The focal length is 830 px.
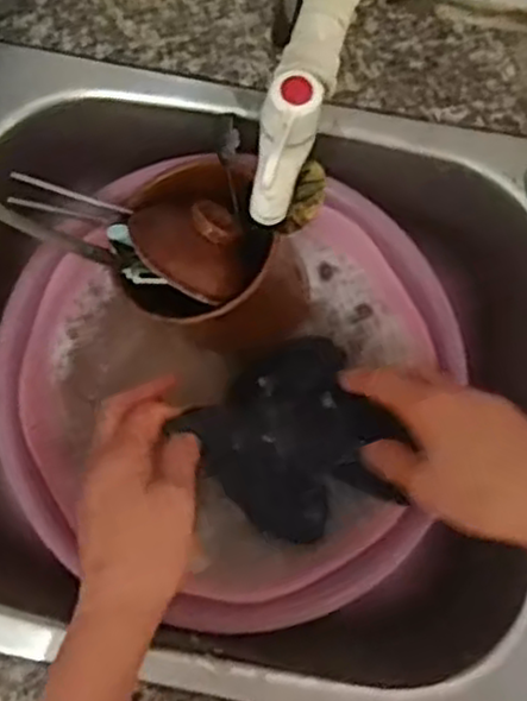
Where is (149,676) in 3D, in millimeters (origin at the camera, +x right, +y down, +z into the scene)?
(-65, 179, 475)

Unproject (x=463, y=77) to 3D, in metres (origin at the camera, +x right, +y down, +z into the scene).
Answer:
(0.130, -0.180, 0.539)

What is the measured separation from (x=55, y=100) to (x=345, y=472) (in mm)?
310

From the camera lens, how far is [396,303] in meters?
0.577

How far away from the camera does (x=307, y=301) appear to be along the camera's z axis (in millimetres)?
605

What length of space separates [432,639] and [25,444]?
1.056 feet

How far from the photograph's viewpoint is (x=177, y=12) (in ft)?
1.740

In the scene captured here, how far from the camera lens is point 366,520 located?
0.559 meters

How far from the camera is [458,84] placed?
21.21 inches

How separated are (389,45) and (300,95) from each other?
0.209 meters

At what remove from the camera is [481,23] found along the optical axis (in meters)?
0.547

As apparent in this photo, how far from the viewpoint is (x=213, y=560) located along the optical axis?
556 mm

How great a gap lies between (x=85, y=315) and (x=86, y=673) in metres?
0.268

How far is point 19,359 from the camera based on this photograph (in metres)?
0.533

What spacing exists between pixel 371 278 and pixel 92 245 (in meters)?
0.196

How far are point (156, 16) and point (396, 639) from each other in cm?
46.4

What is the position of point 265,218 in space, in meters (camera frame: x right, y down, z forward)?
(0.001, -0.068, 0.415)

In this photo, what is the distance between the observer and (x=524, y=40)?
1.796 ft
